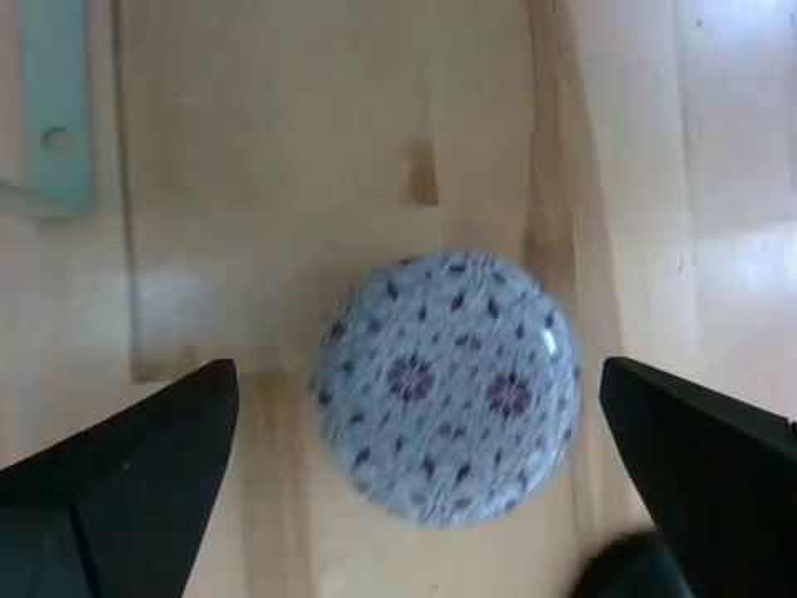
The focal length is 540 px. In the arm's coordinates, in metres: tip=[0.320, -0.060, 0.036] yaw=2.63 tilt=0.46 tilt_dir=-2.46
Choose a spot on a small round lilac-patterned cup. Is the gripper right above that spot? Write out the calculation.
Small round lilac-patterned cup: at (445, 379)
Where the gripper would land: (427, 387)
Error right in the picture ≈ 0.004 m
Error up in the picture ≈ 0.002 m
Picture right, in the arm's axes = (cos(yaw), sin(yaw)) = (cos(2.63), sin(2.63)) = (-0.872, 0.490)
Picture up, in the arm's axes = (-sin(yaw), cos(yaw)) = (-0.490, -0.872)
Move = error right × picture right + error up × picture up = 0.004 × (-0.872, 0.490) + 0.002 × (-0.490, -0.872) = (-0.004, 0.000) m
Target = tip + move = (0.320, -0.060) + (-0.004, 0.000) = (0.316, -0.060) m
Distance to move = √((-0.004)² + 0.000²) = 0.004 m
Lined up (within 0.02 m)? 0.004 < 0.02, so yes
